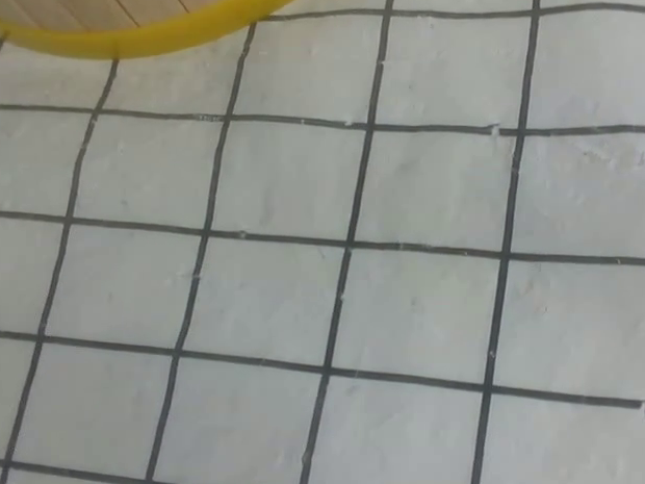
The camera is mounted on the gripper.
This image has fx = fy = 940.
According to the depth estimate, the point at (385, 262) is 28 cm from the camera.
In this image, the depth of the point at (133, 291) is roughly 31 cm.
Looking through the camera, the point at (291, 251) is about 29 cm away.
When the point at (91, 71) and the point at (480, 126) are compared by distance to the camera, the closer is the point at (480, 126).
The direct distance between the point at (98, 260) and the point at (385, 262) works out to 10 cm.
